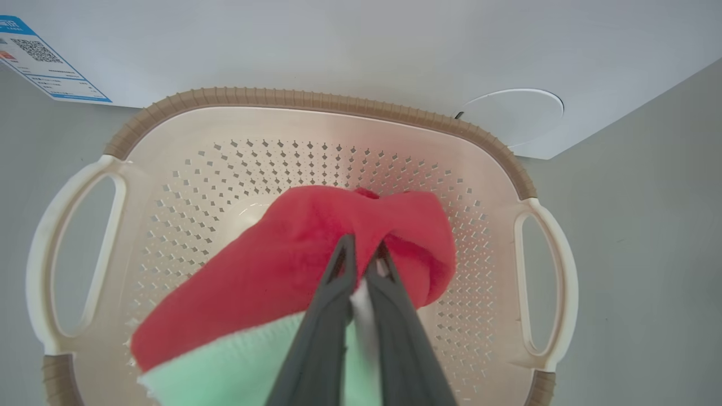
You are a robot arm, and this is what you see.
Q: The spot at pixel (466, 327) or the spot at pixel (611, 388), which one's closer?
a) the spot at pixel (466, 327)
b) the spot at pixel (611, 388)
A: a) the spot at pixel (466, 327)
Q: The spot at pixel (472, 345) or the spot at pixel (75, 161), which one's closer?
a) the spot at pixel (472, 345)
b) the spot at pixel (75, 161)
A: a) the spot at pixel (472, 345)
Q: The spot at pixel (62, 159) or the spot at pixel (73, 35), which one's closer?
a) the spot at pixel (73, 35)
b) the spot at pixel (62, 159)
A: a) the spot at pixel (73, 35)
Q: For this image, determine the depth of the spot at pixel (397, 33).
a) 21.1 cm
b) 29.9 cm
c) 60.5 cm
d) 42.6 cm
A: a) 21.1 cm
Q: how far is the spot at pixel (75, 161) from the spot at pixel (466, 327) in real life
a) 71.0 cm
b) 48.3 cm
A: b) 48.3 cm
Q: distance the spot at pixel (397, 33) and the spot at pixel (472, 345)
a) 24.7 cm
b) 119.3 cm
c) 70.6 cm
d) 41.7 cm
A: a) 24.7 cm
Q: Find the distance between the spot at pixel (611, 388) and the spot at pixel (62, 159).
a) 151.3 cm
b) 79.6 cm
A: b) 79.6 cm
